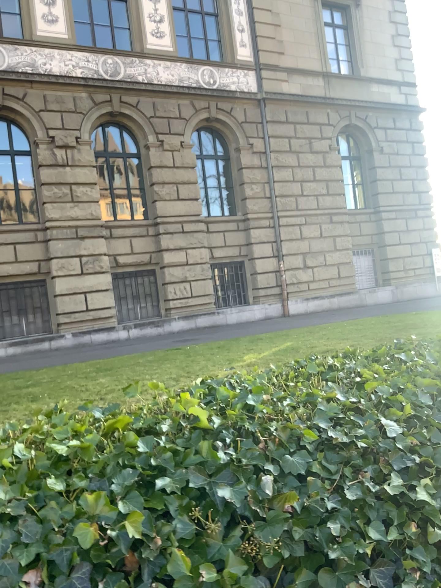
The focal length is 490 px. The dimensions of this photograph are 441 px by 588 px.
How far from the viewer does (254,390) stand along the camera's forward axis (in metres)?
1.55

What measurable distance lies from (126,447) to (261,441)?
0.34m

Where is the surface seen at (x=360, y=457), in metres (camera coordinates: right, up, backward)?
(0.34, -0.41, -1.20)

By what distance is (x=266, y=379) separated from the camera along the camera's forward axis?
1.69 m

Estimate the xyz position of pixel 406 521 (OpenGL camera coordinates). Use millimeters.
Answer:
(403, -504, -1061)

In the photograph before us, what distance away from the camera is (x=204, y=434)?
1246 millimetres

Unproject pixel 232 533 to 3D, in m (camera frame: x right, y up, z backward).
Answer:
(0.03, -0.51, -1.02)

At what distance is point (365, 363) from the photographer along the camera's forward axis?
5.90ft

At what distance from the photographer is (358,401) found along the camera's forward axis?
4.63 ft

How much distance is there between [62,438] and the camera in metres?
1.24

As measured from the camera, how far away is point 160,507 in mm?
1033

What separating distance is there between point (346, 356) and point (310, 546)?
1037 millimetres

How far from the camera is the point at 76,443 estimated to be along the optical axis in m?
1.21

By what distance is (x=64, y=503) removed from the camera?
40.2 inches

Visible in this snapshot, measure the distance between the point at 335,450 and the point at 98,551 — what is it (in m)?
0.59

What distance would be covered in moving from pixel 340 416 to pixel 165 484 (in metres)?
0.50
